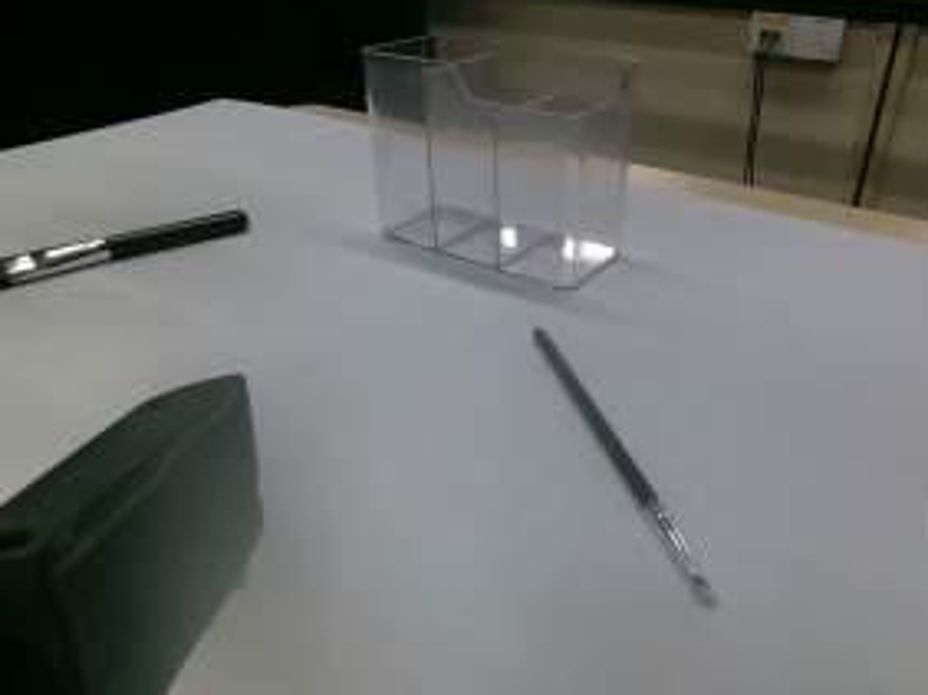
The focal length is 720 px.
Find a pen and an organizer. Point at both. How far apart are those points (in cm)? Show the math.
Pen: at (640, 485), depth: about 22.8 cm
Organizer: at (498, 113), depth: about 32.0 cm
Offset in the image plane: about 15.8 cm
Depth offset = 32.0 - 22.8 = 9.2 cm
Total distance = sqrt(offset in the image plane^2 + depth offset^2) = sqrt(15.8^2 + 9.2^2) = 18.3 cm
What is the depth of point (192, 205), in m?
0.44
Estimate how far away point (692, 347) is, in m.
0.30
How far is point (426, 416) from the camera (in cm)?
26.4
